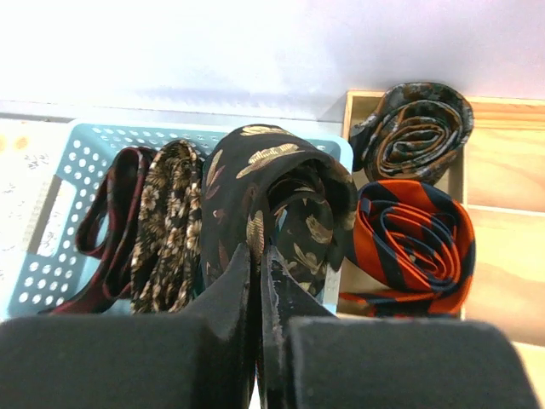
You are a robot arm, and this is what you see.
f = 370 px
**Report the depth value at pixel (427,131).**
~365 millimeters.

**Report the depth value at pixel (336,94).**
~391 millimeters.

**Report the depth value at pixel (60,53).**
~391 millimeters.

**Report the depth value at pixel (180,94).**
~435 millimeters.

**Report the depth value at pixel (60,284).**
~376 millimeters.

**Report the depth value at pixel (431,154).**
~346 millimeters.

